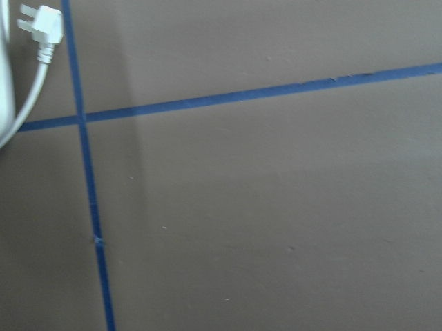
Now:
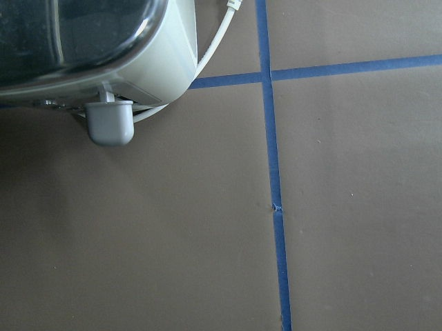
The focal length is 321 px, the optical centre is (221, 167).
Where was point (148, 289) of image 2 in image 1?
out of view
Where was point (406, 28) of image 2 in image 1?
[203, 68]
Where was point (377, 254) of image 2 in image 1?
[192, 286]
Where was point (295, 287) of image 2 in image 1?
[119, 315]
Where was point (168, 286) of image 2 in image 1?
[12, 308]
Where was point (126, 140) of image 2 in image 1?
out of view
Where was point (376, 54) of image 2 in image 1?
[177, 94]
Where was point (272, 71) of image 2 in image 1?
[86, 114]
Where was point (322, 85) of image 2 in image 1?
[130, 125]
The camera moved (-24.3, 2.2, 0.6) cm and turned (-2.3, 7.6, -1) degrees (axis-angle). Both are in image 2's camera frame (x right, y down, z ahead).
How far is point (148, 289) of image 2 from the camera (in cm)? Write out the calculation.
Same point in image 1: out of view, so can't triangulate
Depth by eye ≈ 34.1 cm
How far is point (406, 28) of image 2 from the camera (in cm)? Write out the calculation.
Same point in image 1: (203, 68)
Lens distortion: small
Without the rotation = (203, 68) rotated by (2.3, -7.6, 1) degrees = (161, 51)
Disparity in x = 161 - 406 = -245 px
Pixels from centre = 161 - 221 = -60 px
Depth = (focal length * move right - pixels from centre * move ahead) / disparity = (321 * (-24.3) - (-60) * 0.6) / (-245) = (-7800.3 - (-36)) / (-245) = -7764.3 / (-245) = 31.7 cm
